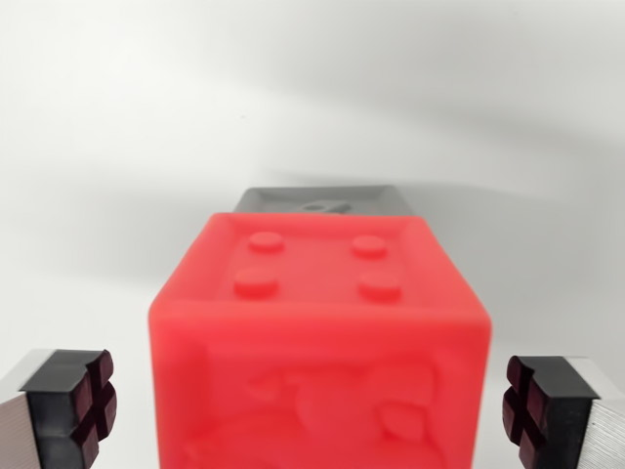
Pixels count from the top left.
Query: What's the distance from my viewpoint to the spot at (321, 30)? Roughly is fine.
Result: It's about 16 centimetres away.
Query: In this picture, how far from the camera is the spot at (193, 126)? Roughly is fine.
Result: I'd say 17 centimetres.
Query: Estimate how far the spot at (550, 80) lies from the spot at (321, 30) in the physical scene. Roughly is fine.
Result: Around 8 centimetres.
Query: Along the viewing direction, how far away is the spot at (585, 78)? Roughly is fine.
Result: The depth is 17 centimetres.
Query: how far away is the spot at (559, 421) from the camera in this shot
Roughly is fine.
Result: It's 9 centimetres away.
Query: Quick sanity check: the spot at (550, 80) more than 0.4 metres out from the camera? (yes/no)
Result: No
